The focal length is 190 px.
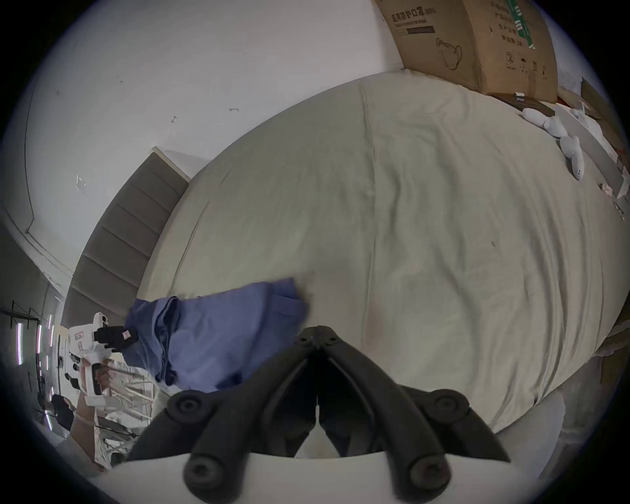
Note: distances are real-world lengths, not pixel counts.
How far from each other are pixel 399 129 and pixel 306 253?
288 mm

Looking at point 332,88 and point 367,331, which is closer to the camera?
point 367,331

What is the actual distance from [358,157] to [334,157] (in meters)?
0.048

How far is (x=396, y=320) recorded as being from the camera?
0.484 ft

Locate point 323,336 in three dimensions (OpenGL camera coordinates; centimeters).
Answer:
(0.4, -4.3, -8.9)

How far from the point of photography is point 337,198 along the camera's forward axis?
254mm

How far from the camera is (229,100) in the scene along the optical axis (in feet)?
2.327

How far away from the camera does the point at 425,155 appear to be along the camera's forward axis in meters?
0.220

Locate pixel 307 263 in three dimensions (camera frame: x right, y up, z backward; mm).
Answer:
(-8, -13, -222)

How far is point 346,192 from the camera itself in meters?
0.252

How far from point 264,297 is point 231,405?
0.170 metres

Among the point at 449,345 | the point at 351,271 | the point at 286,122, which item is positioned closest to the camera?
the point at 449,345

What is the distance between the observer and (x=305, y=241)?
24.1 cm

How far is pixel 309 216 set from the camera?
0.856 feet

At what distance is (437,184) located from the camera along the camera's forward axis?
0.190 metres

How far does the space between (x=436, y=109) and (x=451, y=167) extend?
0.726 feet

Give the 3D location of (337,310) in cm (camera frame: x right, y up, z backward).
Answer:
(2.2, -5.7, -17.7)

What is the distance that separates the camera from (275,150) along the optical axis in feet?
1.541

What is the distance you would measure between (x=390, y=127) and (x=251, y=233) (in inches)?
13.05

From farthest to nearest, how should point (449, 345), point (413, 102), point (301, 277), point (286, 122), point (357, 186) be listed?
1. point (286, 122)
2. point (413, 102)
3. point (357, 186)
4. point (301, 277)
5. point (449, 345)

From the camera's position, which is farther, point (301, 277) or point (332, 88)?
point (332, 88)

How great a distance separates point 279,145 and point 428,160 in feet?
1.364

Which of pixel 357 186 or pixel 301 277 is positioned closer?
pixel 301 277
